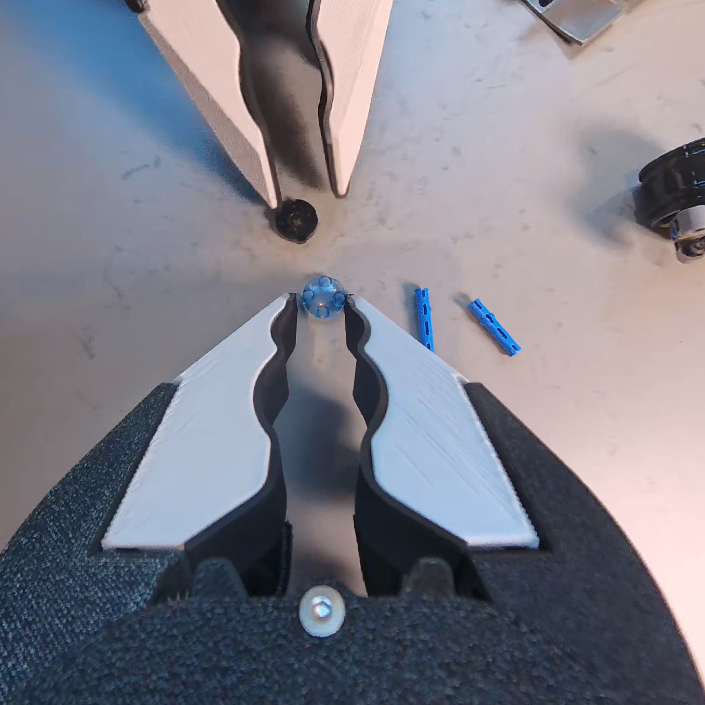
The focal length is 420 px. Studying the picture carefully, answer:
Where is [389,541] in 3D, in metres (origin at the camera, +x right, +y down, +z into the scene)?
(0.006, 0.033, 0.075)

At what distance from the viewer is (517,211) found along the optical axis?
16.3 centimetres

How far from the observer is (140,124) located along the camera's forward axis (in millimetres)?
158

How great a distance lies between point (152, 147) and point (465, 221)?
125 millimetres

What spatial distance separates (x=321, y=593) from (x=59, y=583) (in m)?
0.036

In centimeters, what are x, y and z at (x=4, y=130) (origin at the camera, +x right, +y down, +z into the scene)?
(-13.8, -8.8, 15.4)

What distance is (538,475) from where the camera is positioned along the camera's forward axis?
76 mm

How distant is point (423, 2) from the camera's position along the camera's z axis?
0.170m

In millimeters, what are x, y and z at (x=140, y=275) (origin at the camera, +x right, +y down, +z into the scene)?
(-80, -29, 152)

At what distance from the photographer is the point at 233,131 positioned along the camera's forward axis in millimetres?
125

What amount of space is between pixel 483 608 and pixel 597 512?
0.029 metres

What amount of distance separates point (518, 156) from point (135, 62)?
15.7cm

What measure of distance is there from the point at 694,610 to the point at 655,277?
0.116 metres

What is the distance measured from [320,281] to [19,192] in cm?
12.2

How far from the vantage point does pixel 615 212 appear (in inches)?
6.52

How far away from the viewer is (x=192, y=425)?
82 mm

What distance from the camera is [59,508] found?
65 mm

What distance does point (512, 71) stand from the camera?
169 mm
